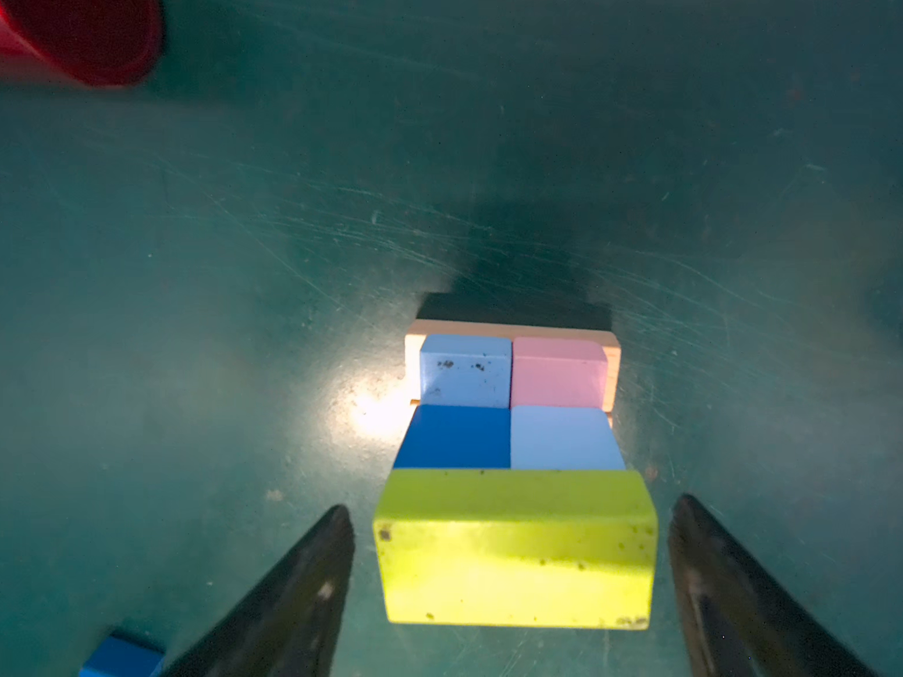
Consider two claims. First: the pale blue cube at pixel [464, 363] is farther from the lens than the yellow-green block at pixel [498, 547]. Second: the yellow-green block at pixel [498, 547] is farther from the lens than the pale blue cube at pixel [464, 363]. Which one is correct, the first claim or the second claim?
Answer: the first claim
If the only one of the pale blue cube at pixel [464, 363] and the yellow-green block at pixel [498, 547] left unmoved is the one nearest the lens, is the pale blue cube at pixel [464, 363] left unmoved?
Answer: no
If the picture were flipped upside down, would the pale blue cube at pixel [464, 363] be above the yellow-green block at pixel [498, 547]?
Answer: no
